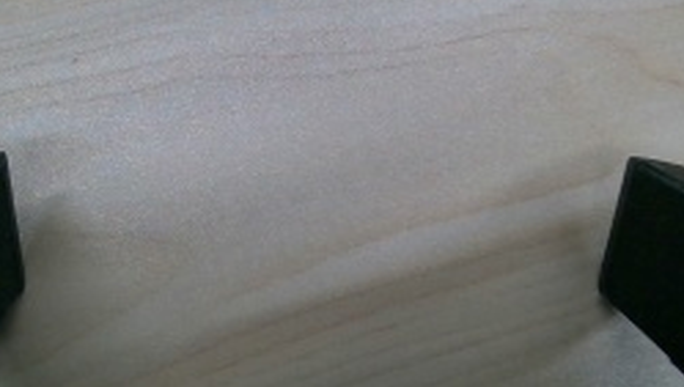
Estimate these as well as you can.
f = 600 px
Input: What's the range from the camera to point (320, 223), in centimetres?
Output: 10.0cm, roughly.
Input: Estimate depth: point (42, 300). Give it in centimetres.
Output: Its depth is about 9.2cm.
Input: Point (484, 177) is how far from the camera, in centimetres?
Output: Its depth is about 10.5cm.
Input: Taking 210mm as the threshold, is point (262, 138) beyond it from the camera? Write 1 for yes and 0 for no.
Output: 0
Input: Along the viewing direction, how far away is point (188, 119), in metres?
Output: Somewhere near 0.100m.
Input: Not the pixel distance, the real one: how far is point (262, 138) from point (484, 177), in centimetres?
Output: About 3.9cm, straight-line.
